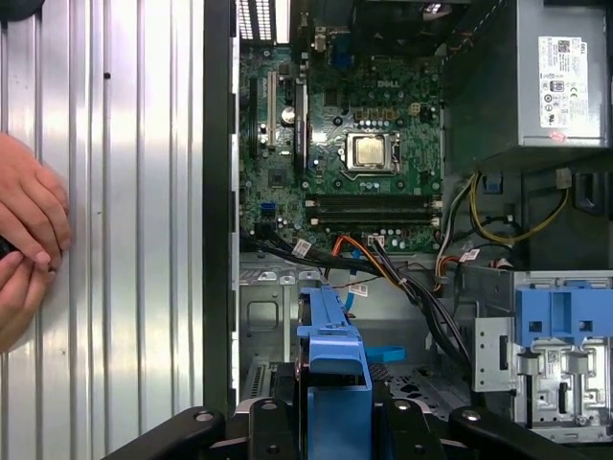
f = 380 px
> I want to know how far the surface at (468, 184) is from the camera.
Looks like 45.1 cm.
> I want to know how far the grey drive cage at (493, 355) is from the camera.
Looks like 31.1 cm.
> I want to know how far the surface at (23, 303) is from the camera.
Looks like 40.3 cm.
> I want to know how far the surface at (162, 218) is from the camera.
Looks like 46.0 cm.
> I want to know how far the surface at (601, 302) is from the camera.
Looks like 30.7 cm.
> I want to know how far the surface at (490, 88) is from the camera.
Looks like 36.3 cm.
